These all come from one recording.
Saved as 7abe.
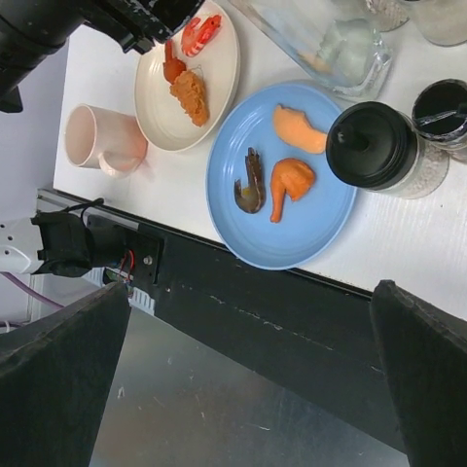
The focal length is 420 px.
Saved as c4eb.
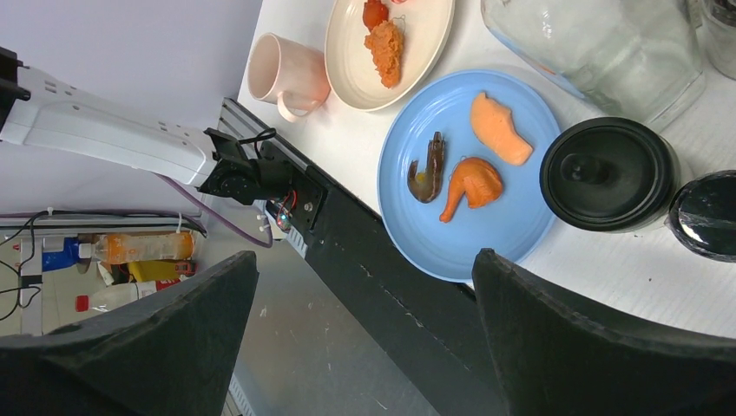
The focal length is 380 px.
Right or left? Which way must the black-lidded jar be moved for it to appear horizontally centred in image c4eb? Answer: left
